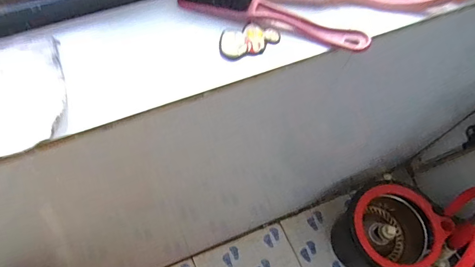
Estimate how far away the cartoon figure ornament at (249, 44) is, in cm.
36.0
